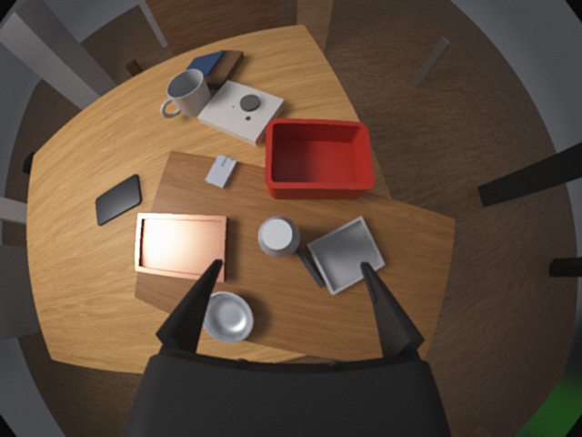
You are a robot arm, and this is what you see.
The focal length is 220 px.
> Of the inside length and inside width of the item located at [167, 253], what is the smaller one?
0.092 meters
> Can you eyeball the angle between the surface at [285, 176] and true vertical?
90°
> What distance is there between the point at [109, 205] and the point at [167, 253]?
0.196 meters
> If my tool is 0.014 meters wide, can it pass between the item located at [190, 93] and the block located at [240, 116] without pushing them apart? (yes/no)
no
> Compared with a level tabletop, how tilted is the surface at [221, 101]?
0°
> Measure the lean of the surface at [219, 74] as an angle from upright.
90°
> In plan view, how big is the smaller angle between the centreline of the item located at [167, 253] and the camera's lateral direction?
2°
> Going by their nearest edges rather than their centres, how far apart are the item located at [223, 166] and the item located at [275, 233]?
0.110 meters
